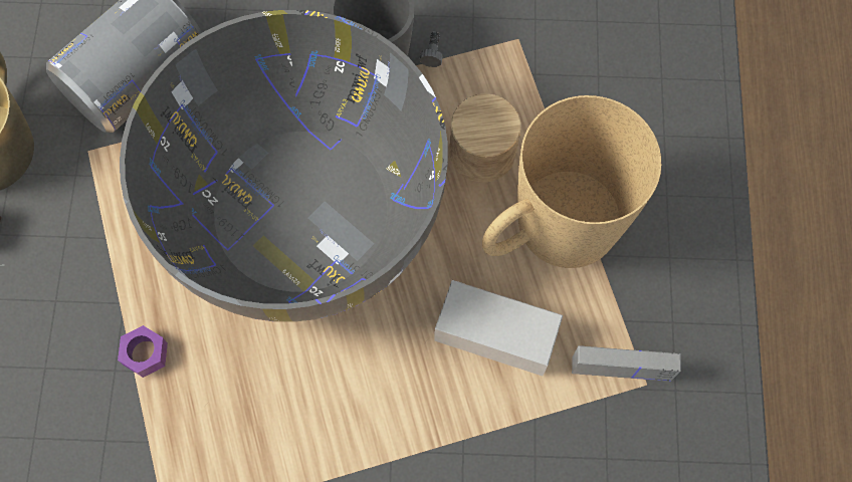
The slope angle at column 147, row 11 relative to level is 6°.
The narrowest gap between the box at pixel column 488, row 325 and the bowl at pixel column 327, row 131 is 3.7 cm.
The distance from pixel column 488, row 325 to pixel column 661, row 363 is 13.0 cm.
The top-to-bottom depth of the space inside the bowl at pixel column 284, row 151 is 11.1 cm.
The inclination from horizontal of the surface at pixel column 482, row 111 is 0°.
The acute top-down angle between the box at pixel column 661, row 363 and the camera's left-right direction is 4°.
